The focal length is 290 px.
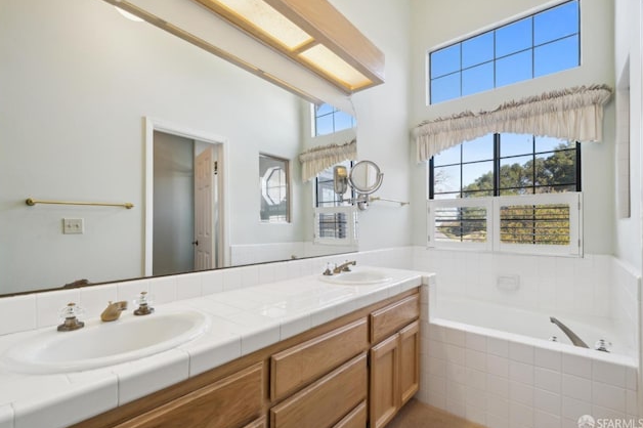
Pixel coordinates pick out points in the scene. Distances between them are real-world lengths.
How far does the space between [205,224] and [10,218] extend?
24.2 inches

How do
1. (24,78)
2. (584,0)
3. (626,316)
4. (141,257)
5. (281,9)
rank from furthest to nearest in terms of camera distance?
(584,0)
(626,316)
(281,9)
(141,257)
(24,78)

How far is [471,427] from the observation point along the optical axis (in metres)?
1.68

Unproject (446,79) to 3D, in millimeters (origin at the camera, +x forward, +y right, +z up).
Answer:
(3050, 1324, 1421)

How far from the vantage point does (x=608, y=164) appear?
2.22 m

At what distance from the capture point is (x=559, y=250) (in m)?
2.41

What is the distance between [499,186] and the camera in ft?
8.93

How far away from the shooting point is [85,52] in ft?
3.24

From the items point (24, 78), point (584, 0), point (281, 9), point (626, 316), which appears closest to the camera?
point (24, 78)

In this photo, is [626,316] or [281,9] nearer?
[281,9]

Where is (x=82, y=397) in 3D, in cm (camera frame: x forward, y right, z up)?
(54, -45, -35)

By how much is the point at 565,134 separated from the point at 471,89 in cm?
96

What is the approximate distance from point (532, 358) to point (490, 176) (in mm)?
1743

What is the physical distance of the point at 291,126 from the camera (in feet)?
5.73

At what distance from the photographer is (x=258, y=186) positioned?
1.55 meters

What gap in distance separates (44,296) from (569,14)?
12.8 feet

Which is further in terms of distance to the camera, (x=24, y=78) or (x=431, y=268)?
(x=431, y=268)

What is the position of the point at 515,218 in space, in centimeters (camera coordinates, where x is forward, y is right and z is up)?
(261, 175, -4)

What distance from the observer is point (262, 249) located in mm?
1587

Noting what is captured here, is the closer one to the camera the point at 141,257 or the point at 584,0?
the point at 141,257

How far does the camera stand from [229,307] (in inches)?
43.7

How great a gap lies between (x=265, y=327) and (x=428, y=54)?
3353mm

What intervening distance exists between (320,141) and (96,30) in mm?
1233
